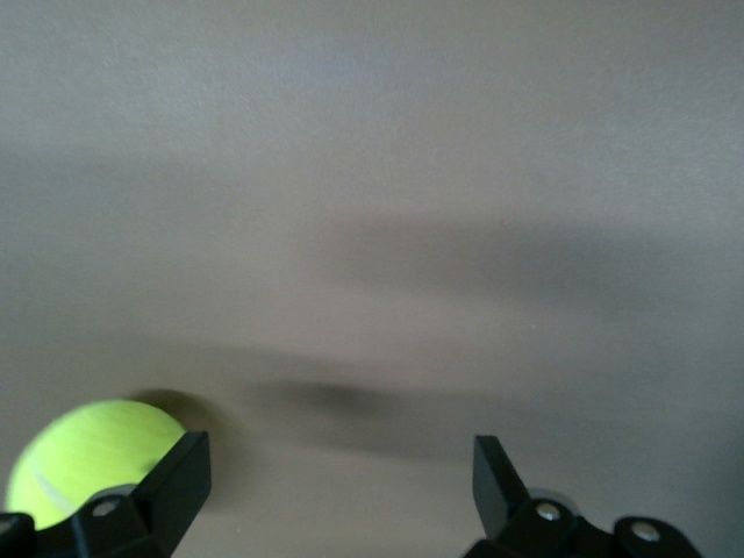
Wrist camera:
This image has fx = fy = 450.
What's the sideways correction so the jaws line up with the tennis ball at pixel (101, 446)? Answer: left 9.6 cm
Project the fingertip-to-tennis ball at pixel (101, 446) vector onto the approach axis: how long is it? Answer: about 1.0 cm
In the wrist camera's image, what's the vertical gap between the tennis ball at pixel (101, 446) and the gripper's pointing direction? Answer: down 0.6 cm
